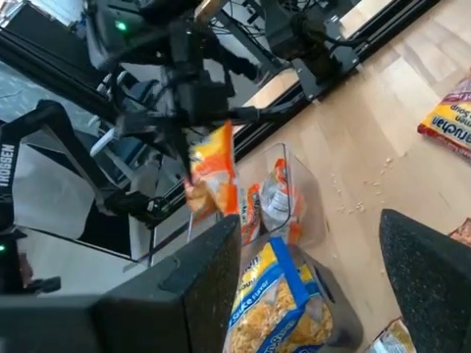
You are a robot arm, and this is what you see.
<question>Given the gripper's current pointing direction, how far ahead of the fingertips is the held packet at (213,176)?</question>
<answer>26.4 centimeters</answer>
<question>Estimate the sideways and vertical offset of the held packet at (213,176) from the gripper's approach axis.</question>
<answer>Left 8.7 centimeters, down 8.1 centimeters</answer>
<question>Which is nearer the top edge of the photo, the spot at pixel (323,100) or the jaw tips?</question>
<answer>The spot at pixel (323,100)</answer>
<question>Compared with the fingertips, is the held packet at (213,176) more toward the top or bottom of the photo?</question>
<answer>Top</answer>
